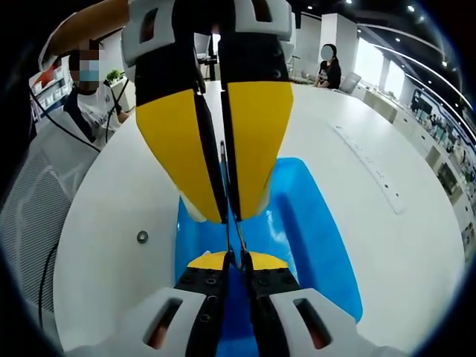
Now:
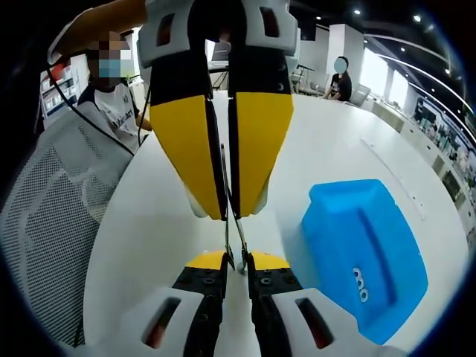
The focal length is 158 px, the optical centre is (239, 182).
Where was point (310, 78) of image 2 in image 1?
[298, 67]
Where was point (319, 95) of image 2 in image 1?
[310, 83]
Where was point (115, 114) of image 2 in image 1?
[97, 114]
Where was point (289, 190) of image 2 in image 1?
hidden
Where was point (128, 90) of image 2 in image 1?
[109, 90]
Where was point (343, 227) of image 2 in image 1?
hidden
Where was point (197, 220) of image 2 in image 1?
[123, 199]
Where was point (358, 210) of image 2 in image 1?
[279, 195]
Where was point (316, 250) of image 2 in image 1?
[196, 230]
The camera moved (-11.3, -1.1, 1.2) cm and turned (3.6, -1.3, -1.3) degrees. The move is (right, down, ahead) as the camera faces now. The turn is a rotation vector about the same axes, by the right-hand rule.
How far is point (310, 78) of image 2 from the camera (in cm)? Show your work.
Same point in image 1: (298, 67)
Lens distortion: too large to triangulate
Depth ≈ 276.3 cm
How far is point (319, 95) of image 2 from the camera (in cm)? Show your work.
Same point in image 1: (310, 83)
Lens distortion: too large to triangulate
Depth ≈ 255.6 cm
